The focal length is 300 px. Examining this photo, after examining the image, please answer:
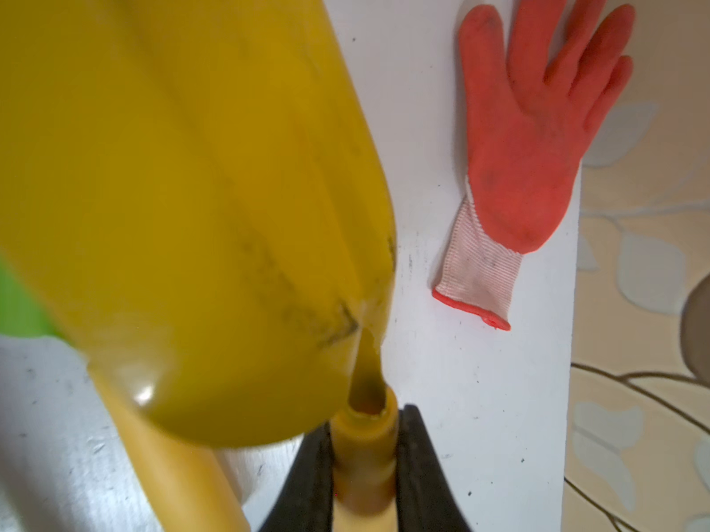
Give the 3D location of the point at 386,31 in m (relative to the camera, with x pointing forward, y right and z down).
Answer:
(0.158, 0.017, -0.118)

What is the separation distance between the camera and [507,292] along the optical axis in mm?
211

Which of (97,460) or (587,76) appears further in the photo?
(587,76)

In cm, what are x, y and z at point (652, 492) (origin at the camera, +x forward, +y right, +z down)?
(27.6, 27.6, 19.6)

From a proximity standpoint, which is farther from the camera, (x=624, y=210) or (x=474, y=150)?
(x=624, y=210)

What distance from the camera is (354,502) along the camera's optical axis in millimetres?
78

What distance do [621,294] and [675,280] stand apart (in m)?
0.039

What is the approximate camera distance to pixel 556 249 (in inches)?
9.44

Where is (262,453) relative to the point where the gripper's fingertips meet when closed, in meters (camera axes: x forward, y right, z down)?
(0.057, -0.048, 0.040)

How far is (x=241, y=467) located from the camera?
0.490 ft

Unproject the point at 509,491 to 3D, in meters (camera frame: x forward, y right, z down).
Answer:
(0.249, 0.128, 0.174)

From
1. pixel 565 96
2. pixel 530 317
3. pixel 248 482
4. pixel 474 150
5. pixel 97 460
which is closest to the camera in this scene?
pixel 97 460

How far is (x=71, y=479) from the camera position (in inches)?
4.76

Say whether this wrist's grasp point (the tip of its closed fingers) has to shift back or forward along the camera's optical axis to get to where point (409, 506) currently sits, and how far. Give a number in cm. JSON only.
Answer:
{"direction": "back", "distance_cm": 3.1}

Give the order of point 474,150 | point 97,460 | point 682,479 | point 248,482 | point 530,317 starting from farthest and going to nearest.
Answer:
point 682,479 > point 530,317 > point 474,150 > point 248,482 > point 97,460

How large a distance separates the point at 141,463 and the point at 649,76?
1.295 feet

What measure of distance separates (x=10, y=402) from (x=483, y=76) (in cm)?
25.3

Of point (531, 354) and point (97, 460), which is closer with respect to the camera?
point (97, 460)

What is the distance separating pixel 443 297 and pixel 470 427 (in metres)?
0.105

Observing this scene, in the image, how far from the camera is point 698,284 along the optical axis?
22.7 cm

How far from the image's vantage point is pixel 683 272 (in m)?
0.233

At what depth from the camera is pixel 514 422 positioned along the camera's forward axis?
24.2cm

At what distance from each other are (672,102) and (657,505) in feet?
1.085

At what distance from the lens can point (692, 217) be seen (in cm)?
22.3

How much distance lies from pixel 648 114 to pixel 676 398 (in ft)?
0.731

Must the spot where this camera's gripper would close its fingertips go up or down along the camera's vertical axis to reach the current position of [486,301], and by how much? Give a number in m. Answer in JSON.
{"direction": "up", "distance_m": 0.028}

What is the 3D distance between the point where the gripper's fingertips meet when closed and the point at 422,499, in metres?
0.037
